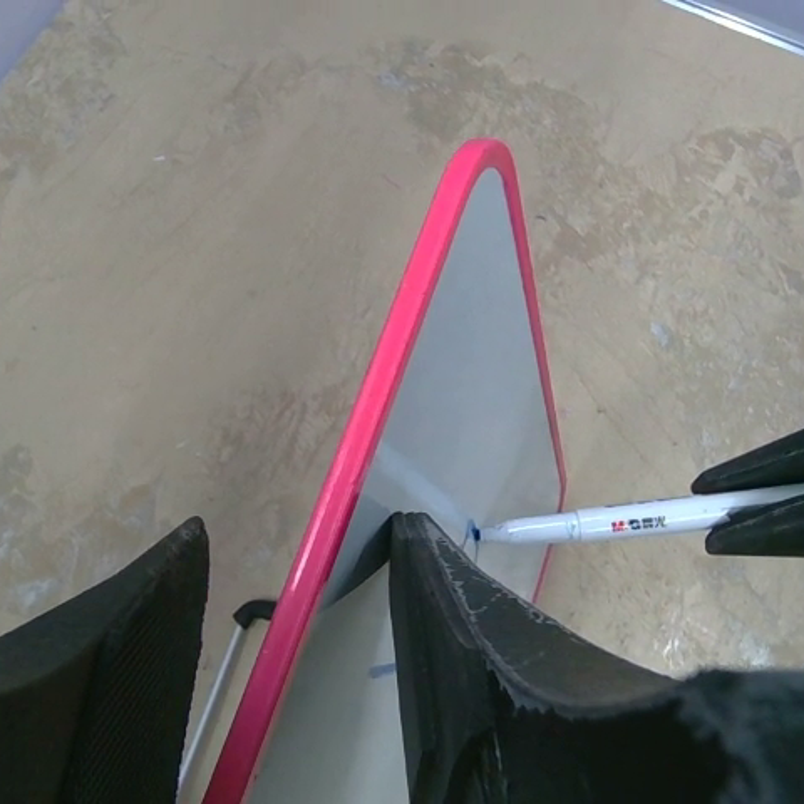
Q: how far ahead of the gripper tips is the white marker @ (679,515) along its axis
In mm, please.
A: ~31 millimetres
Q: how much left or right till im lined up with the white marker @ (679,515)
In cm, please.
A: right 10.2 centimetres
